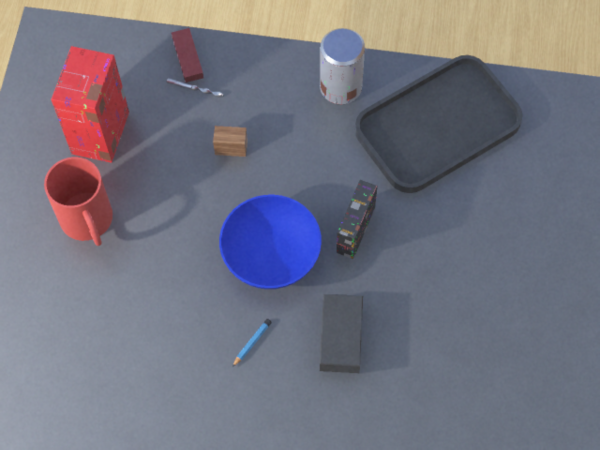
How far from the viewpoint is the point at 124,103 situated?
1907 millimetres

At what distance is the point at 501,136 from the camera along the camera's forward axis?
6.241 feet

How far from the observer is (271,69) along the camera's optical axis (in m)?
1.977

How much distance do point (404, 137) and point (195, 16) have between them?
3.963ft

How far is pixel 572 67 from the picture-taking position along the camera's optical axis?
9.610ft

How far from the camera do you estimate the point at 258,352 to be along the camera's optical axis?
1.783m

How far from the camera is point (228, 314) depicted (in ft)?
5.928

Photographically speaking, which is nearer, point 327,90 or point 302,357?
point 302,357

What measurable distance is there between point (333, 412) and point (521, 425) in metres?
0.262

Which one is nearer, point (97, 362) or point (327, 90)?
point (97, 362)

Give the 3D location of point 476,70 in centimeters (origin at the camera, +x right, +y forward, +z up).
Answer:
(27.9, 197.0, 24.3)

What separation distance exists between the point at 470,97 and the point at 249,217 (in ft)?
1.313

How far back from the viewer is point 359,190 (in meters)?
1.804

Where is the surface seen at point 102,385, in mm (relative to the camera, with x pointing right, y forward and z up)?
(-279, 1764, -227)

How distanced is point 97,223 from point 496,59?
55.18 inches

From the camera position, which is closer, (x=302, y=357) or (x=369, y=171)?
(x=302, y=357)

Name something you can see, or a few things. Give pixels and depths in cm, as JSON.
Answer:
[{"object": "block", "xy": [187, 55], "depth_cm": 197.1}, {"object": "box", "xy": [356, 218], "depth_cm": 178.6}]

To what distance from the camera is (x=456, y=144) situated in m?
1.915
